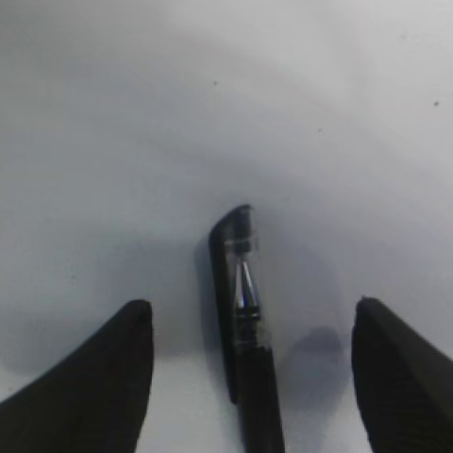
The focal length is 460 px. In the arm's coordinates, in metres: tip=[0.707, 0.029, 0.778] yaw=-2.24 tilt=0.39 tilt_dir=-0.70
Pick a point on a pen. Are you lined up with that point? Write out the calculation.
Pen: at (232, 240)
Going straight down, the gripper lands at: (253, 333)
Offset right in the picture ≈ -0.006 m
Offset up in the picture ≈ 0.023 m
Picture right, in the arm's axes = (cos(yaw), sin(yaw)) = (cos(-2.24), sin(-2.24)) = (-0.620, -0.784)
Picture up, in the arm's axes = (-sin(yaw), cos(yaw)) = (0.784, -0.620)
Move = offset right × picture right + offset up × picture up = -0.006 × (-0.620, -0.784) + 0.023 × (0.784, -0.620) = (0.022, -0.010) m
Goal = tip + move = (0.707, 0.029) + (0.022, -0.010) = (0.729, 0.019) m
Distance to move = √(0.022² + (-0.010)²) = 0.024 m
Lined up (within 0.02 m)? 0.024 ≥ 0.02, so no
